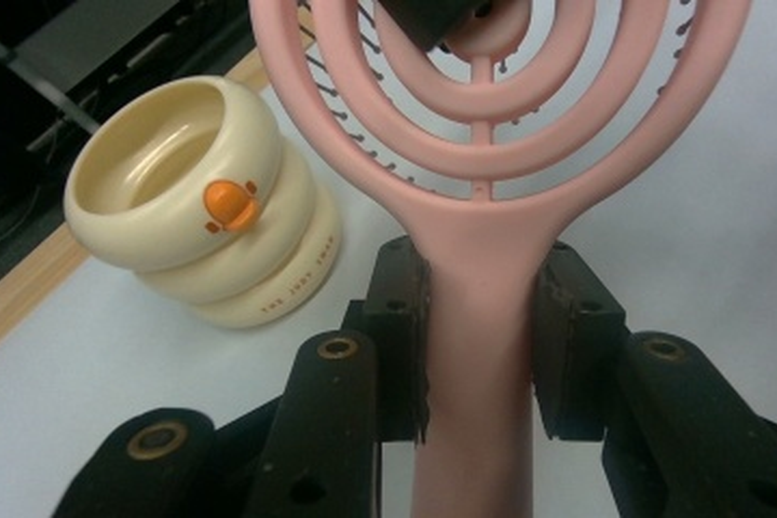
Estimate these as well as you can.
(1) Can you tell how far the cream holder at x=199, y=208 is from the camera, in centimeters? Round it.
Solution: Depth: 19 centimeters.
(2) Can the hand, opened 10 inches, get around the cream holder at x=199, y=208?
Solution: yes
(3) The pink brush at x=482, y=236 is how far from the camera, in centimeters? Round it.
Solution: It's about 9 centimeters away.
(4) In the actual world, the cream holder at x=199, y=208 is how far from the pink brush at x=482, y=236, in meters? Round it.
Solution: They're about 0.14 meters apart.
